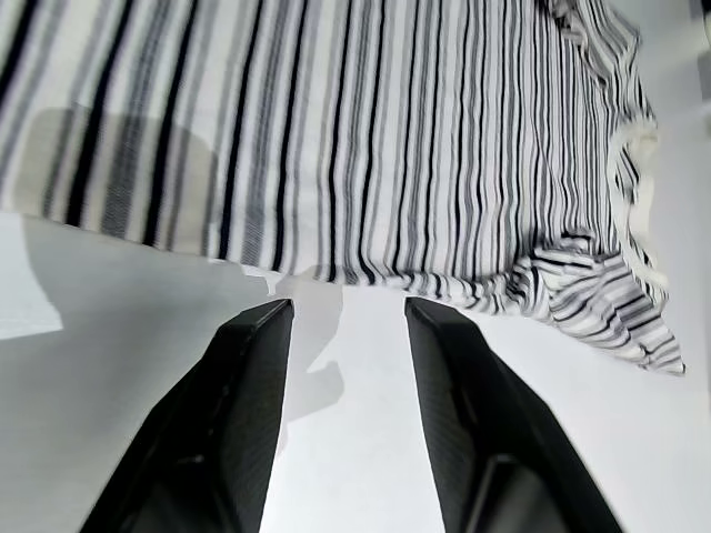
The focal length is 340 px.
1. Say the depth of the spot at (x=287, y=321). I need it in centimetres. No need to be exact.
10 cm
2. Measure the straight-line distance from the spot at (x=349, y=443) to the spot at (x=84, y=430). I need it in centimetres. No need to be exact.
9 cm
3. distance from camera to the spot at (x=537, y=59) (centimetres)? No need to be exact.
26 cm
4. Camera distance of the spot at (x=349, y=443) (centimetres)? No need to be exact.
14 cm
5. Depth estimate for the spot at (x=524, y=19), please. I need it in centimetres. No need to be exact.
26 cm
6. depth from camera for the spot at (x=529, y=231)
I need it in centimetres. No need to be exact.
22 cm
7. Which is further into the scene, the spot at (x=84, y=430) or the spot at (x=651, y=274)?
the spot at (x=651, y=274)
8. how far apart the spot at (x=524, y=19) and the spot at (x=287, y=321)
I need it in centimetres. No need to be exact.
31 cm
